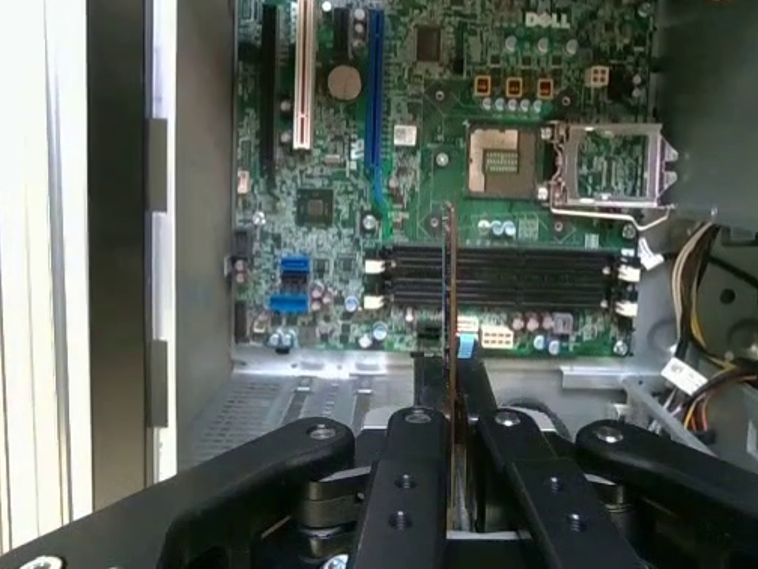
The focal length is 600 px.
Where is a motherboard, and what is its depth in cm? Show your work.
Location: (403, 94)
Endpoints: (236, 136), (663, 145)
Size in pixels = √((663 - 236)² + (145 - 136)²) = 427 px
Real size ≈ 24.7 cm
Distance = focal length · real size / size in pixels = 600 · 24.7 / 427 = 34.7 cm
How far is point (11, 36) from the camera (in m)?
0.356
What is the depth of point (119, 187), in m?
0.200
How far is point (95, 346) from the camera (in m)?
0.204
